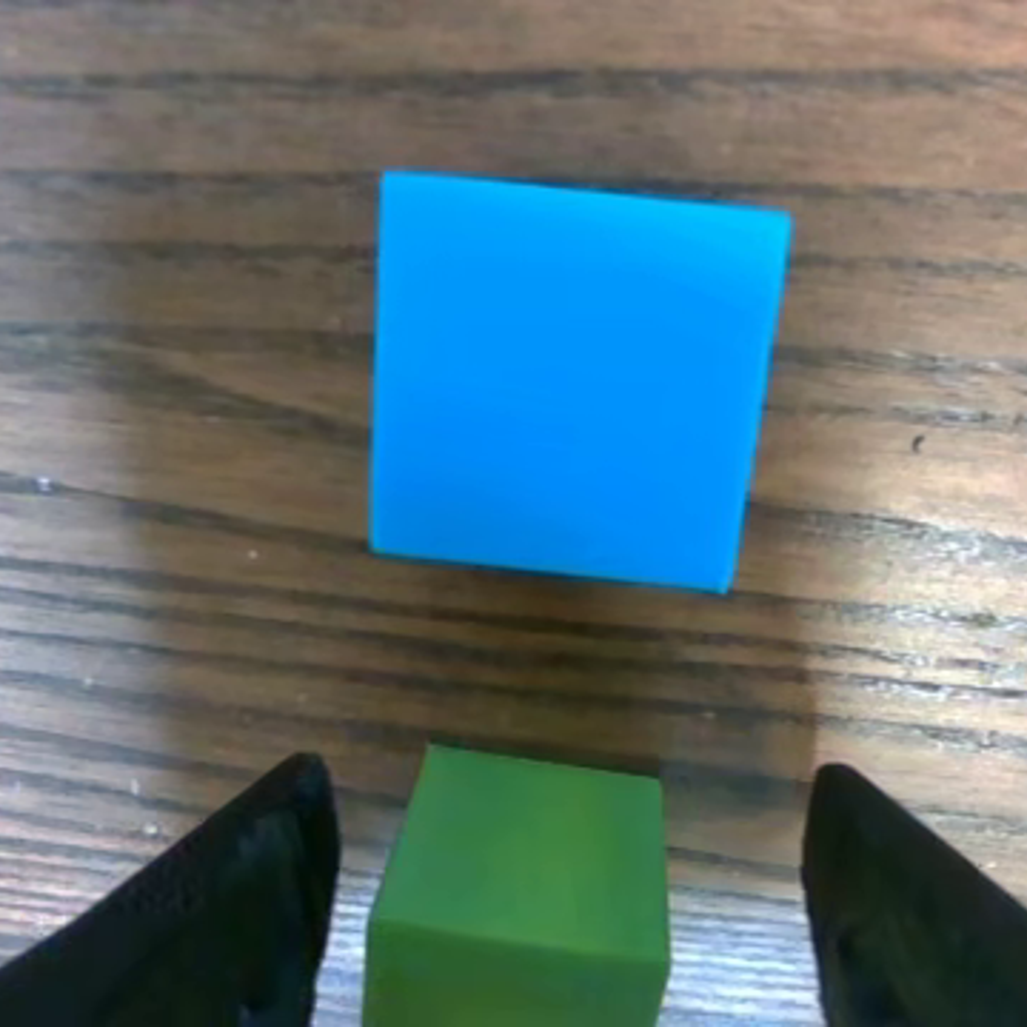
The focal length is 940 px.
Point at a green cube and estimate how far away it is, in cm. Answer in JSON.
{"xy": [520, 914], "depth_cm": 7.9}
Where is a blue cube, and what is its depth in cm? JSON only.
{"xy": [577, 300], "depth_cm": 5.9}
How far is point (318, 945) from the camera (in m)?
0.096
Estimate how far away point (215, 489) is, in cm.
9.3
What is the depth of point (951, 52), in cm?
7.9
